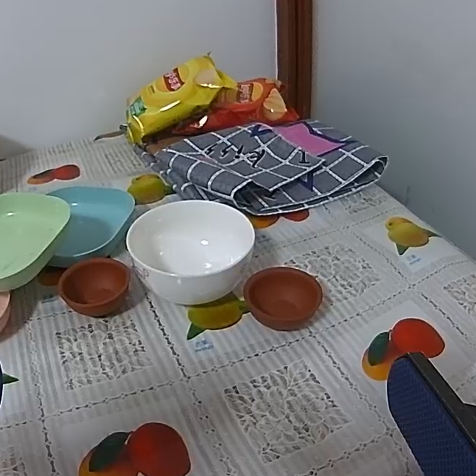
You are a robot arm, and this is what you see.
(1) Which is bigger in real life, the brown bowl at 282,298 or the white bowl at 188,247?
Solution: white bowl
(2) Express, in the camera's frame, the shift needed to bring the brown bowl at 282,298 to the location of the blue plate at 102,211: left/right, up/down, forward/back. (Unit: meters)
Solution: 0.201 left, then 0.087 up, then 0.137 forward
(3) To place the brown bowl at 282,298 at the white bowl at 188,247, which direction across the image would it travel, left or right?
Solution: left
